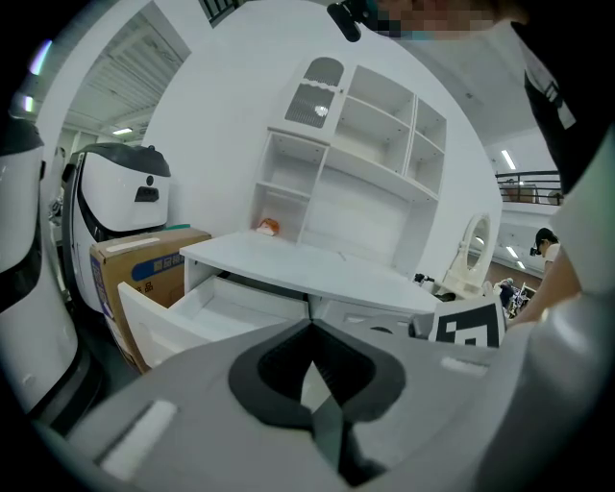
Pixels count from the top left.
Input: What's the range from the camera to the drawer at pixel (183, 312)?
Output: approximately 11.1 inches
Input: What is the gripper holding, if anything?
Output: The gripper doesn't appear to be holding anything.
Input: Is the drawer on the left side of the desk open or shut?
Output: The drawer on the left side of the desk is open.
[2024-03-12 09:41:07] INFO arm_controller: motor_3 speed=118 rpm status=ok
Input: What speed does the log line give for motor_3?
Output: The log line gives a speed of 118 rpm for motor_3.
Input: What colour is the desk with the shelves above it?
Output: White
Input: I'm checking: the spot at pixel (341, 307) further than 20 inches from the camera?
Output: no
